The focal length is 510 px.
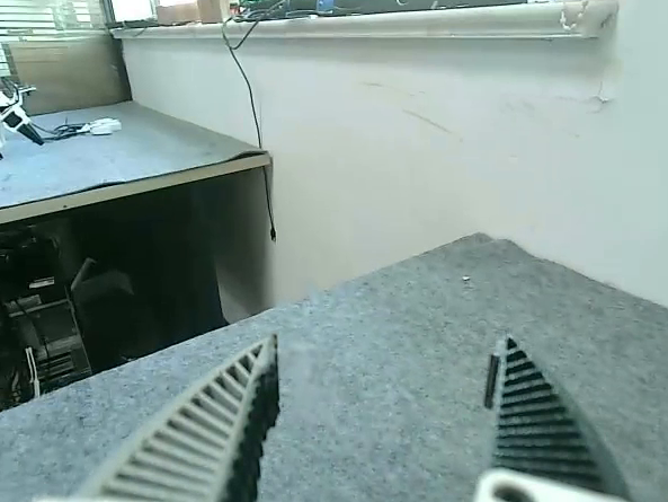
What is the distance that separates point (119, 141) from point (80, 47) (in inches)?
30.87

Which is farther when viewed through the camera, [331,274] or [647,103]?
[331,274]

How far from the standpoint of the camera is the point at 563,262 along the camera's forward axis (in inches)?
22.96

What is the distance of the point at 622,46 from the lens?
473 millimetres

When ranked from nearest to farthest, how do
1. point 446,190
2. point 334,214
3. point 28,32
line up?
point 446,190 < point 334,214 < point 28,32

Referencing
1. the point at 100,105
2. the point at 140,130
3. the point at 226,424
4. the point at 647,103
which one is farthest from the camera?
the point at 100,105

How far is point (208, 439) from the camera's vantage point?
0.09 meters

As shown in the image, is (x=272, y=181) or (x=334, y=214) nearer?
(x=334, y=214)

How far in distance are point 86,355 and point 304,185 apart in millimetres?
897

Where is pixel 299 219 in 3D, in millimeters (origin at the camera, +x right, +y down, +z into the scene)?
(-76, -69, 1110)

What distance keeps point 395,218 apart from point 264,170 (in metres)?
0.49

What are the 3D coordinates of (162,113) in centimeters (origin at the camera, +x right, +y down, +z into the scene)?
(-57.4, -46.0, 171.3)

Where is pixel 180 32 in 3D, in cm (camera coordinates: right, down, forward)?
(-39.8, -56.8, 133.3)

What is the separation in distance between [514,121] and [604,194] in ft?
0.43

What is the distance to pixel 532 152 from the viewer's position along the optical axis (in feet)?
1.90

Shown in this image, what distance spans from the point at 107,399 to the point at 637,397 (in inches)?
16.44

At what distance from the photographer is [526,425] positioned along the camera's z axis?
0.319 ft

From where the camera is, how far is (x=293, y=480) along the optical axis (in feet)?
1.10

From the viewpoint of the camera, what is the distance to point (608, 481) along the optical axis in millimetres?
81

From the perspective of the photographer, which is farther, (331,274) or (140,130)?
(140,130)

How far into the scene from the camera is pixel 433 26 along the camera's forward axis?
23.99 inches

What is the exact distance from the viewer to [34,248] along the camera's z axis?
1477 mm

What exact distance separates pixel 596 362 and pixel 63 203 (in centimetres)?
91.2
